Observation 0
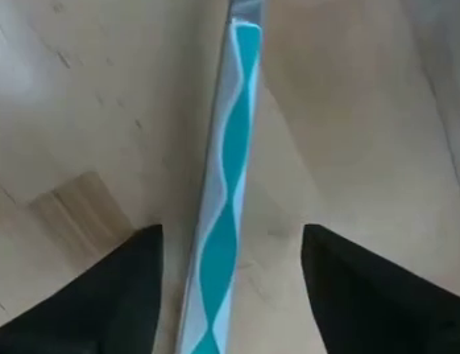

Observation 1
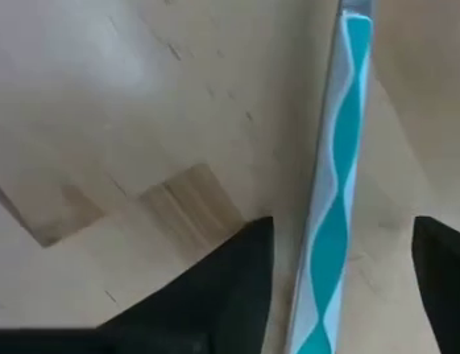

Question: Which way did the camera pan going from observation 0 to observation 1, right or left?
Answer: Left.

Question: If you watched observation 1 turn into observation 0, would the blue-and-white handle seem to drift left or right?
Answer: Left.

